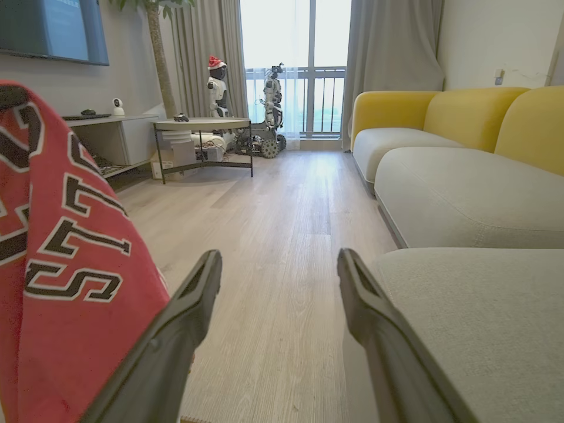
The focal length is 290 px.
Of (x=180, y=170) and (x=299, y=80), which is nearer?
(x=180, y=170)

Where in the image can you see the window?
(295, 46)

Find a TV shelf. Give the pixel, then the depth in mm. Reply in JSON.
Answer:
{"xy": [113, 138], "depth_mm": 2047}

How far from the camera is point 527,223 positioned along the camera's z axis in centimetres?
65.3

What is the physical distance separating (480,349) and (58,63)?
2692 mm

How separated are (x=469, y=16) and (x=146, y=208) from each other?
122.73 inches

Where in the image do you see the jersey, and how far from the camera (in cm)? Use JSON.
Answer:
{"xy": [49, 247], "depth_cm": 17.1}

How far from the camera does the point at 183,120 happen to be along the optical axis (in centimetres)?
245.7

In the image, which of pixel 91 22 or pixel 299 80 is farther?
pixel 299 80

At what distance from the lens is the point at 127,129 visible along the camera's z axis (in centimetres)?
205.7

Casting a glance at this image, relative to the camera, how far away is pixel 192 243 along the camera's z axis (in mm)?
1340

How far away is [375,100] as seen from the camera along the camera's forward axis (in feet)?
8.998

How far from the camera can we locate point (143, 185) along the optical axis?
226.7 cm

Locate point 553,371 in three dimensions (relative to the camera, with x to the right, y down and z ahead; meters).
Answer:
(0.255, 0.150, 0.268)

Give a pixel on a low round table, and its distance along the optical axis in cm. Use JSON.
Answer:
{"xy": [201, 125], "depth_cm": 223.1}

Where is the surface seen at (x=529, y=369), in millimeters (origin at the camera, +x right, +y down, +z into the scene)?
(236, 151, 275)

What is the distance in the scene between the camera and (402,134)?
203.1 centimetres

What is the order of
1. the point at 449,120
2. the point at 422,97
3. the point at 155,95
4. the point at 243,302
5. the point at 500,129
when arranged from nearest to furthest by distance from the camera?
the point at 243,302
the point at 500,129
the point at 449,120
the point at 422,97
the point at 155,95

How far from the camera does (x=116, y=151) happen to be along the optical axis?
81.76 inches

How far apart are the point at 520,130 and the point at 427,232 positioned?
3.236 feet

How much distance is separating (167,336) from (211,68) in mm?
3700
